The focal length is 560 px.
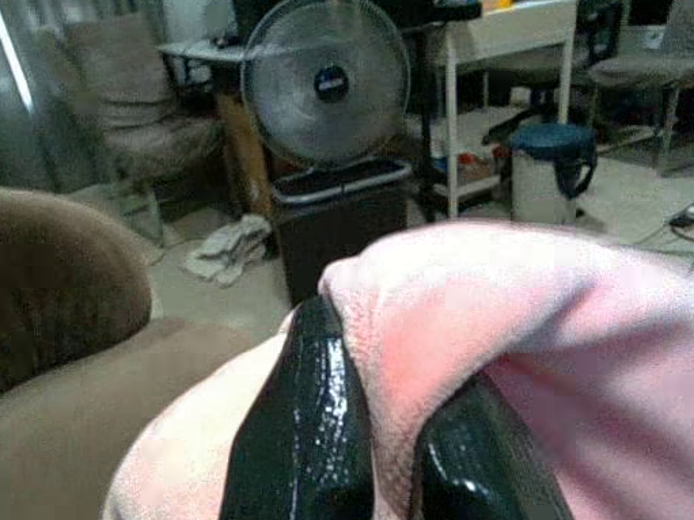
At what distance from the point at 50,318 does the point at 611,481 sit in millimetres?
901

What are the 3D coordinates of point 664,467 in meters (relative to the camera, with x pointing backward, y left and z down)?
(-0.089, -0.050, 0.033)

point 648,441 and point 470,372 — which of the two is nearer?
point 470,372

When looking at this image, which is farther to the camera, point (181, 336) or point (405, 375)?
point (181, 336)

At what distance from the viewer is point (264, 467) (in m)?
0.06

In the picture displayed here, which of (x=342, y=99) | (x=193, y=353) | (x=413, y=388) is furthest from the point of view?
(x=342, y=99)

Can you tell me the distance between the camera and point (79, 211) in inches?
34.44

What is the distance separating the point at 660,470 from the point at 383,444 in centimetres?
5.0

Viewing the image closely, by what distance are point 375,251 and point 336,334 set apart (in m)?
0.02

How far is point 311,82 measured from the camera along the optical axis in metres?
1.41

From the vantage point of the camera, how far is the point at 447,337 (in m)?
0.07

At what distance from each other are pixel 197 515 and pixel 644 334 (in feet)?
0.25

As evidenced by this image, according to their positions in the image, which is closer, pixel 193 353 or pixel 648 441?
pixel 648 441

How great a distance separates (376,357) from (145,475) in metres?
0.06

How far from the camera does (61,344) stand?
2.789 feet

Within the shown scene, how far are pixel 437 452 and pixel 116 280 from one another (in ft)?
2.98

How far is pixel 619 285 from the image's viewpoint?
0.284 feet

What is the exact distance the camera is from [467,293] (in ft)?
0.24

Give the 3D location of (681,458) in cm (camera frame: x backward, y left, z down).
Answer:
(-8.8, -5.1, 3.1)

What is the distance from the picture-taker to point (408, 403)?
68 mm

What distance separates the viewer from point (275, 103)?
1.42 m

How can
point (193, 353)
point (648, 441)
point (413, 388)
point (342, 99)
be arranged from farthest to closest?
point (342, 99)
point (193, 353)
point (648, 441)
point (413, 388)

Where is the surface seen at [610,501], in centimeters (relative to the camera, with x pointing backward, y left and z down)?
(-9.2, -4.3, 3.9)
